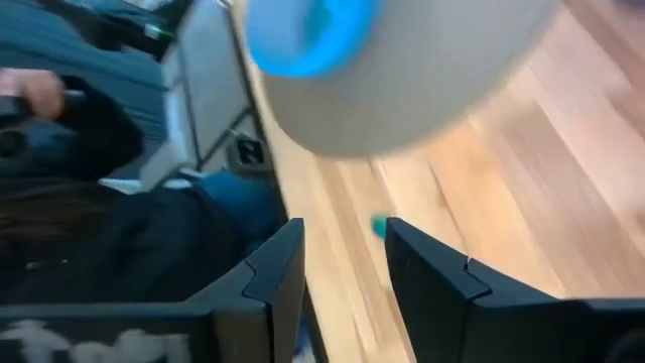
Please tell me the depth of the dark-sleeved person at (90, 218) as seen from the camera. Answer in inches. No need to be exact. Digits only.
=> 26
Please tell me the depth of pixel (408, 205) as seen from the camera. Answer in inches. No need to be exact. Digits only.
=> 11
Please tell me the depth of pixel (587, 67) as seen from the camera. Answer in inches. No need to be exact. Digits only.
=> 8
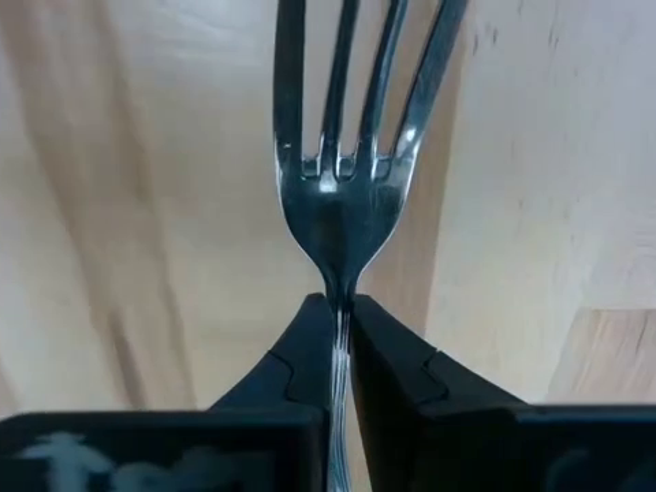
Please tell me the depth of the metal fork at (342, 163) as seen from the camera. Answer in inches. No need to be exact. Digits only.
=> 4
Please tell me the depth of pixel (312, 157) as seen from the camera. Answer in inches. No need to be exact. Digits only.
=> 4
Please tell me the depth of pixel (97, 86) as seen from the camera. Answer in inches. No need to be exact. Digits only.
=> 4
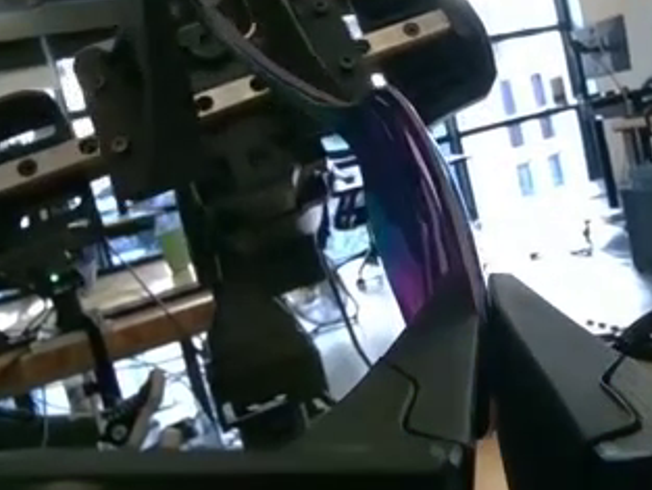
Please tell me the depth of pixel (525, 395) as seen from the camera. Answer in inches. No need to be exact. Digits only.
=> 3
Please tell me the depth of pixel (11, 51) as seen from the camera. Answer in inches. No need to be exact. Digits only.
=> 172
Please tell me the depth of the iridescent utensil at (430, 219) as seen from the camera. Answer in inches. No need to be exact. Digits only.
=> 4
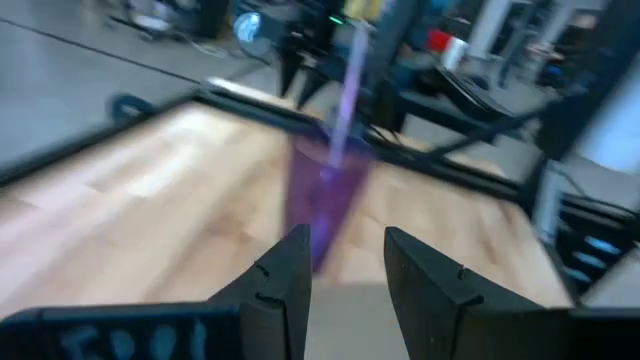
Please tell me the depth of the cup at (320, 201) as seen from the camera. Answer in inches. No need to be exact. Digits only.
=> 12
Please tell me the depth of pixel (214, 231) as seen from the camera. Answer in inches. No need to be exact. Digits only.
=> 16
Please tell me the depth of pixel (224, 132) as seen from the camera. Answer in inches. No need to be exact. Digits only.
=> 24
